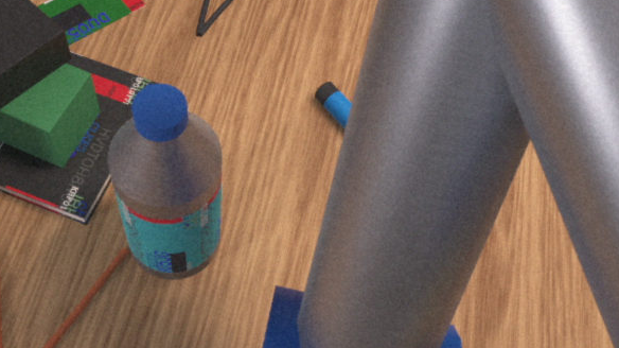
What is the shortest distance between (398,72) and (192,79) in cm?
38.8

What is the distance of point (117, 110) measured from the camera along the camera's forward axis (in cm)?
57.2

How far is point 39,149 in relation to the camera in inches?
20.80

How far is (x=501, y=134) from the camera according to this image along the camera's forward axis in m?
0.25

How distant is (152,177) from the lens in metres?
0.41

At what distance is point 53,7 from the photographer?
2.063 feet

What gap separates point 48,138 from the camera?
506 millimetres

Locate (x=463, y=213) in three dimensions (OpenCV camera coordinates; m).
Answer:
(0.057, 0.015, 0.272)

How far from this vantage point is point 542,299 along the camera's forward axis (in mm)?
554

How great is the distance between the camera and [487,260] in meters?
0.56

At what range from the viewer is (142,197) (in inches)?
16.32

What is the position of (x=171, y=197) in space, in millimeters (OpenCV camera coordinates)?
(-80, 14, 415)

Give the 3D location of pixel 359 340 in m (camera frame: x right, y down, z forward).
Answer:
(0.021, 0.071, 0.315)
